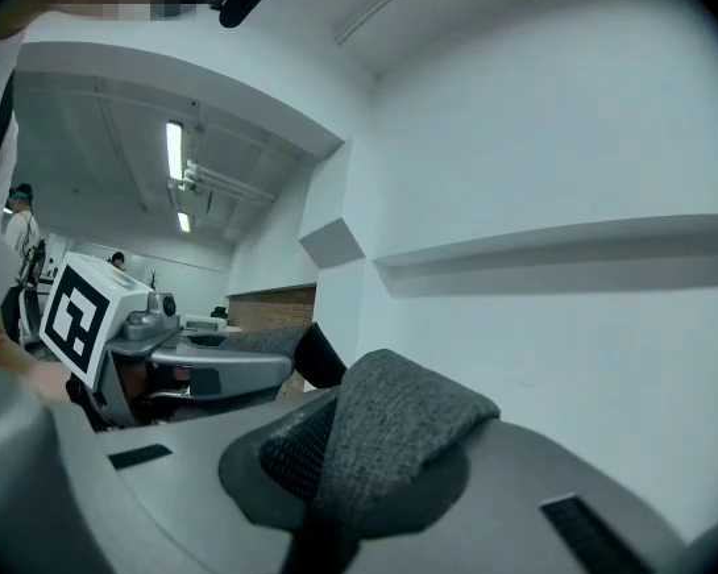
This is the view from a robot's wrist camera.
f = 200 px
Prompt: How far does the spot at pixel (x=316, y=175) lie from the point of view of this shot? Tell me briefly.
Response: From where the picture was taken, the spot at pixel (x=316, y=175) is about 45.0 in away.

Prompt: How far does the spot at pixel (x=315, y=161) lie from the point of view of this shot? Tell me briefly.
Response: From where the picture was taken, the spot at pixel (x=315, y=161) is about 73.9 in away.

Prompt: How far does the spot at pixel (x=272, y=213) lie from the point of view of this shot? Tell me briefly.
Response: From where the picture was taken, the spot at pixel (x=272, y=213) is about 105.2 in away.

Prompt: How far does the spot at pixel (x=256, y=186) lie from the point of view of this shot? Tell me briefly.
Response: From where the picture was taken, the spot at pixel (x=256, y=186) is about 111.2 in away.

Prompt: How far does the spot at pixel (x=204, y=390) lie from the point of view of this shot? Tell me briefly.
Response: From where the picture was taken, the spot at pixel (x=204, y=390) is about 4.0 in away.

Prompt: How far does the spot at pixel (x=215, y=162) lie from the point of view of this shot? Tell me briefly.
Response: From where the picture was taken, the spot at pixel (x=215, y=162) is about 95.0 in away.

